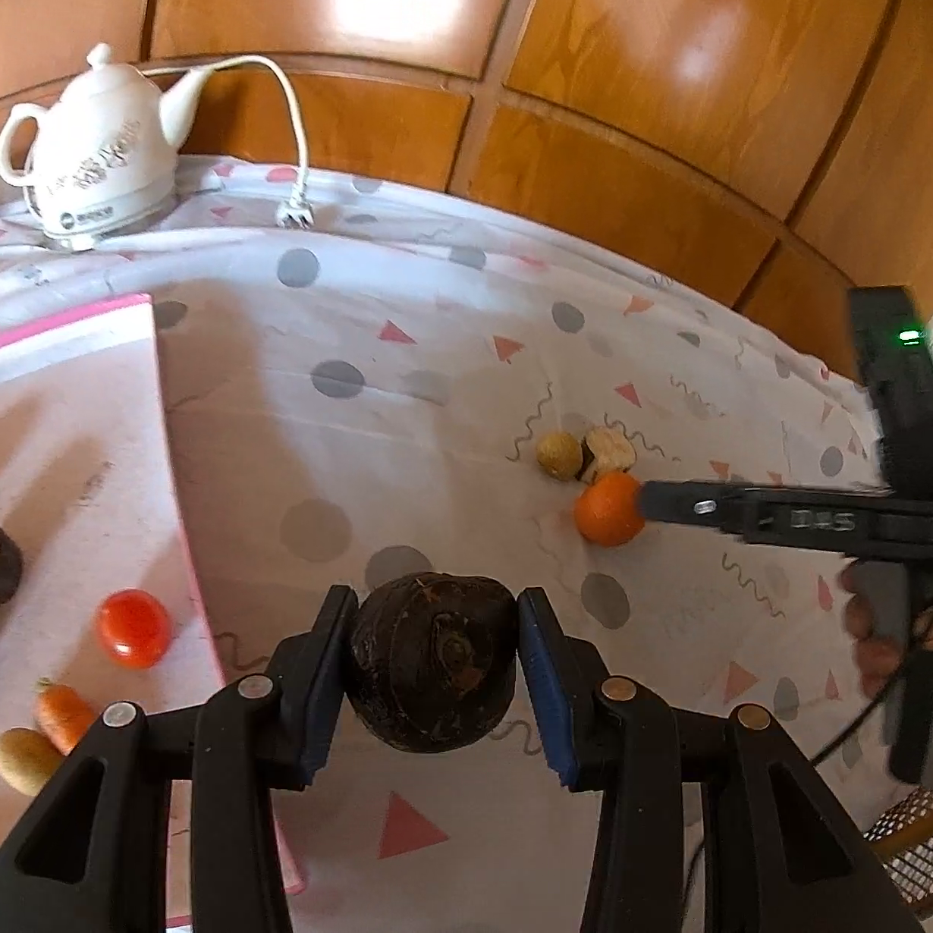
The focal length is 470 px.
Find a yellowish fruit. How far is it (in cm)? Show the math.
Position in the image: (557, 453)
Endpoints: (559, 431), (559, 481)
Apparent size = 481 − 431 = 50 px
Actual size ≈ 2.7 cm
Depth = focal length × actual size / apparent size = 470 × 2.7 / 50 = 25.4 cm
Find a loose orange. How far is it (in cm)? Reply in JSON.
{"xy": [606, 510], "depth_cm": 21.8}
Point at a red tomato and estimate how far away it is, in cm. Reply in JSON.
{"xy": [133, 628], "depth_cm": 13.0}
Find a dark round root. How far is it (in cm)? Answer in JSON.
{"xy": [435, 664], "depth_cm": 9.1}
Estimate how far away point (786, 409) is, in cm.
41.0
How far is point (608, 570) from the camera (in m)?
0.230
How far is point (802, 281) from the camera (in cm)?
43.2
